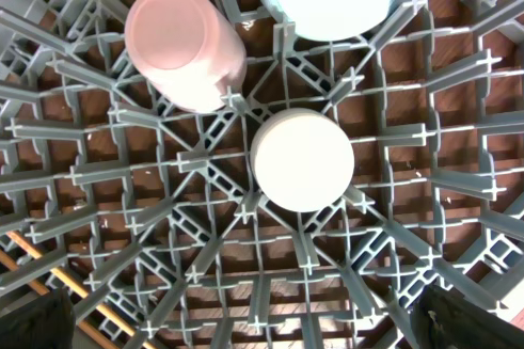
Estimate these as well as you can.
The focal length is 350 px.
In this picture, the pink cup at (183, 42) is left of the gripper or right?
Left.

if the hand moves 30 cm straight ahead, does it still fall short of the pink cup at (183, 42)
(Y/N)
N.

